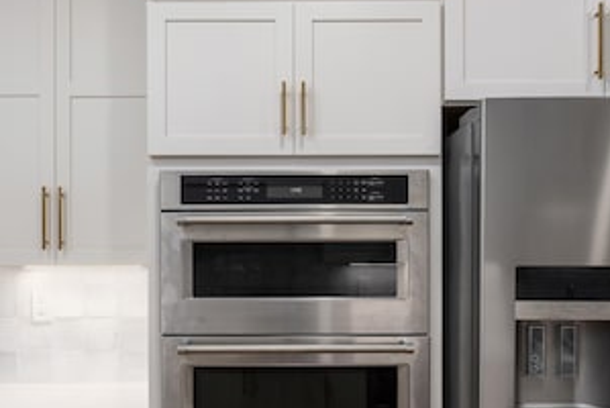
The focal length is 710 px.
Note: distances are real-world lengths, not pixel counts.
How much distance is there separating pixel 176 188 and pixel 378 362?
72 centimetres

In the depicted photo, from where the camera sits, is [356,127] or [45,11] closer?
[356,127]

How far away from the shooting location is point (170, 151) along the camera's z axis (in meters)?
1.95

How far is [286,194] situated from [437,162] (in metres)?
0.43

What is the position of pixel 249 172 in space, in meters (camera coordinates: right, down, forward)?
(-0.15, -0.08, 1.95)

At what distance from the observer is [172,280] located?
1.89 m

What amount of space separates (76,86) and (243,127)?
2.32 feet

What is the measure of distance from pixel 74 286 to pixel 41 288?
13cm

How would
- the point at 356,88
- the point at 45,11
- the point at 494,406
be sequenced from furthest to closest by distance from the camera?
the point at 45,11, the point at 356,88, the point at 494,406

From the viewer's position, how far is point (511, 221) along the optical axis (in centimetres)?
172

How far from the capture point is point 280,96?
6.50 ft

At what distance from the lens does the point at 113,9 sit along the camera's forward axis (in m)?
2.38

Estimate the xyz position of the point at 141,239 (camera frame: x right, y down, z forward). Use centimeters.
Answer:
(-53, 12, 230)

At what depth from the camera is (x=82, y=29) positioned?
7.75 ft

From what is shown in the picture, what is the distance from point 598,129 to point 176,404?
50.1 inches

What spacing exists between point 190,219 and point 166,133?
0.82ft

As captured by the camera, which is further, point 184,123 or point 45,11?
point 45,11

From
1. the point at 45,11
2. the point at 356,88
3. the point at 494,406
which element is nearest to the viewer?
the point at 494,406

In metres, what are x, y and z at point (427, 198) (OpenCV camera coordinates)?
(0.33, -0.01, 1.95)

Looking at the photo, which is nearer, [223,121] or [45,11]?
[223,121]

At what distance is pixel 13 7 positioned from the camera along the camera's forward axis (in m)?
2.35

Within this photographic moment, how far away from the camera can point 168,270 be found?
190 centimetres

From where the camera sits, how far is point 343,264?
6.33ft
